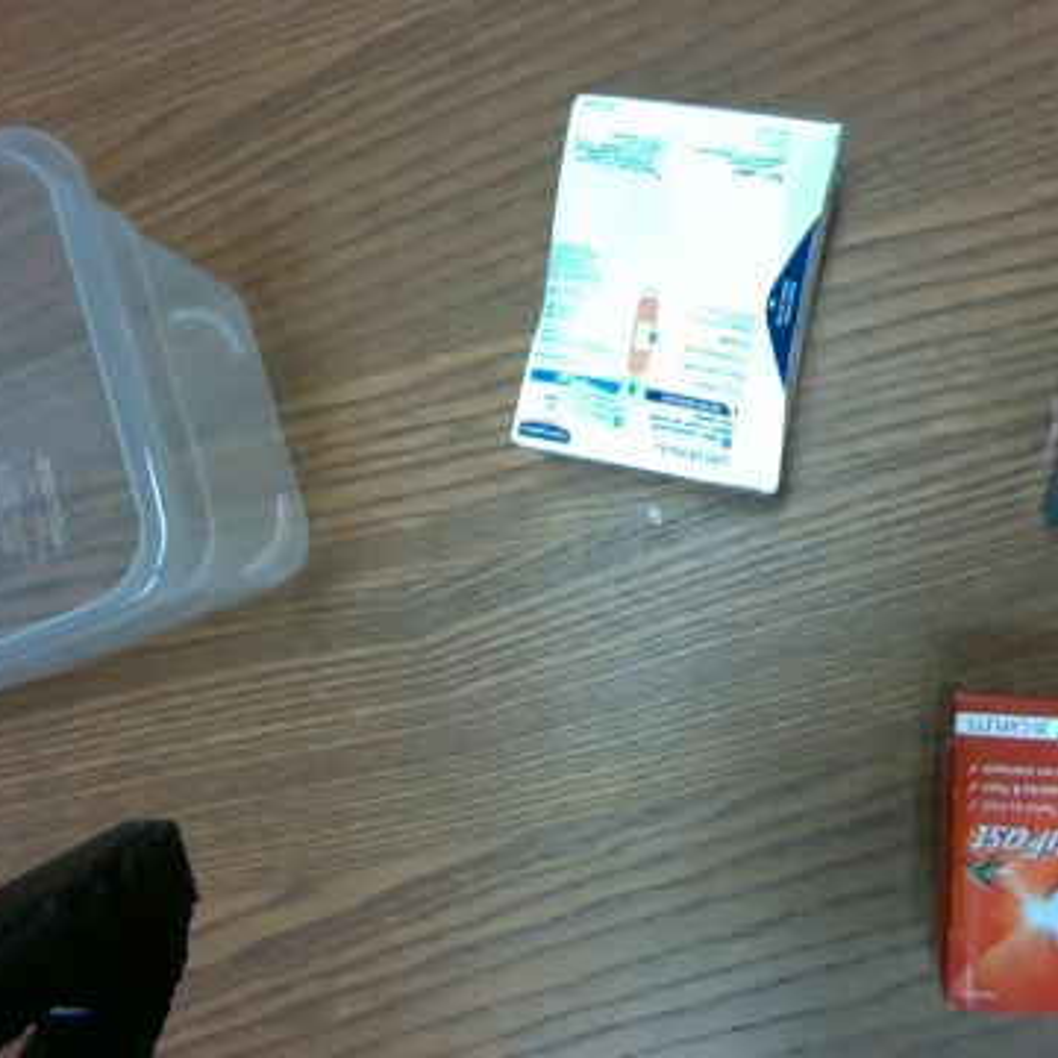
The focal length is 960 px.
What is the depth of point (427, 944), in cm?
32.0
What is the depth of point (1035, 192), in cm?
30.3
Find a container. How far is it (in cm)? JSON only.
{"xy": [1, 486], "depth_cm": 35.5}
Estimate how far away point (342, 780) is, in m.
0.33
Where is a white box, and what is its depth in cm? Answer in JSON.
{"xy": [692, 180], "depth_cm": 28.1}
